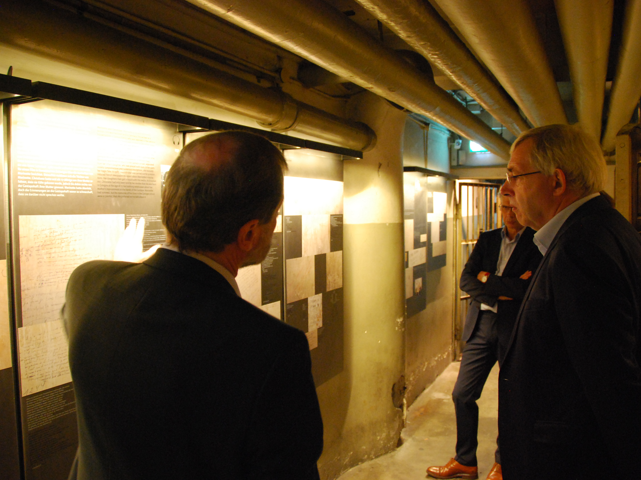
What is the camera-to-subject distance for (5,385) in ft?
4.37

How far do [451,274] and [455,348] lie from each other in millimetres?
996

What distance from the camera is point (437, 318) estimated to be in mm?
5012

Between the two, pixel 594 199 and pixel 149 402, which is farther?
pixel 594 199

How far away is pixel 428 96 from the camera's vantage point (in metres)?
2.46

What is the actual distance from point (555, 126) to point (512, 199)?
1.02 feet

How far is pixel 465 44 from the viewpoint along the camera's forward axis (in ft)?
9.79

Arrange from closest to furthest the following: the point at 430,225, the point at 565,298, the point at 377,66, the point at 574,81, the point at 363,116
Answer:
the point at 565,298, the point at 377,66, the point at 574,81, the point at 363,116, the point at 430,225

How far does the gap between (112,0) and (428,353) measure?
4310mm

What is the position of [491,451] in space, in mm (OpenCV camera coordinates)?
(1349, 1669, 3350)

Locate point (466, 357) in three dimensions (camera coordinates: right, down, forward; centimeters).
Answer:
(99, 80, 290)

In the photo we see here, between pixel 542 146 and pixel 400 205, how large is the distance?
1834mm

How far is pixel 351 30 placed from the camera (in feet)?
5.64

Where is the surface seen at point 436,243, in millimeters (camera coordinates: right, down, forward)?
(1328, 39, 4860)

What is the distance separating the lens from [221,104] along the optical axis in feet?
6.17

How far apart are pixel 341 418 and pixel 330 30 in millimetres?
2633

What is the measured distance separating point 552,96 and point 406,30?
1.57 metres

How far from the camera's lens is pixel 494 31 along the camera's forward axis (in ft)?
5.38

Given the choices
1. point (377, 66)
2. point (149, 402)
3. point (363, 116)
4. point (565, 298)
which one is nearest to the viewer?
point (149, 402)

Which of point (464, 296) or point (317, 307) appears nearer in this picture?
point (317, 307)

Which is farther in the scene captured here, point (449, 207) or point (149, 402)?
point (449, 207)

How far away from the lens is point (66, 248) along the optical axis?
57.7 inches

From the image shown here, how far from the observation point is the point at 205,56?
208cm
